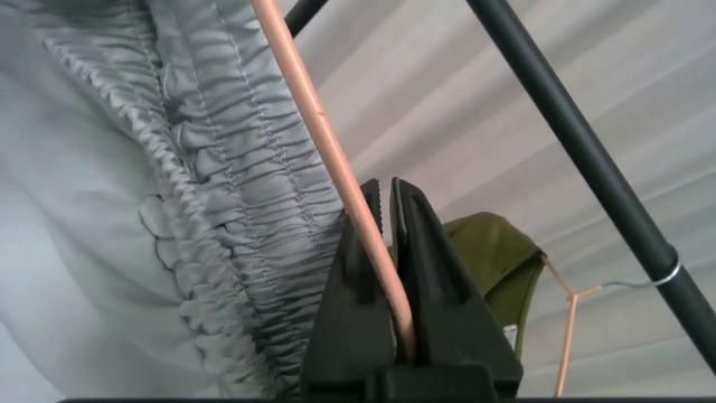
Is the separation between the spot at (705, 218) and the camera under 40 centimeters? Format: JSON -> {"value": false}
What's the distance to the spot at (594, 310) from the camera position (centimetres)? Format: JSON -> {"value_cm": 95.8}
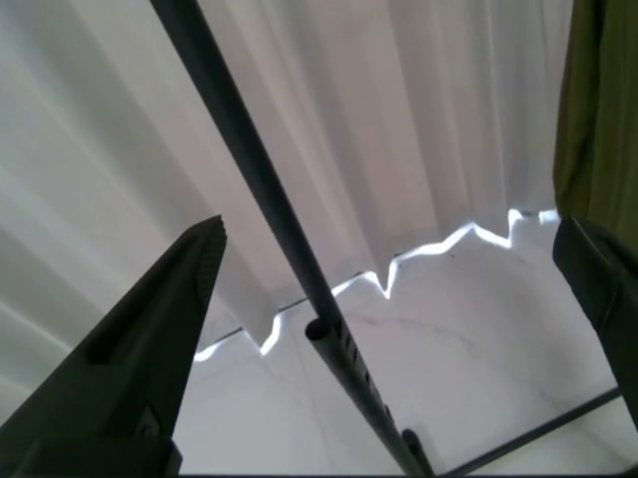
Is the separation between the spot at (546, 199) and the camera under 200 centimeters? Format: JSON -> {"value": true}
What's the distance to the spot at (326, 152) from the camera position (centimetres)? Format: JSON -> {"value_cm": 108.6}
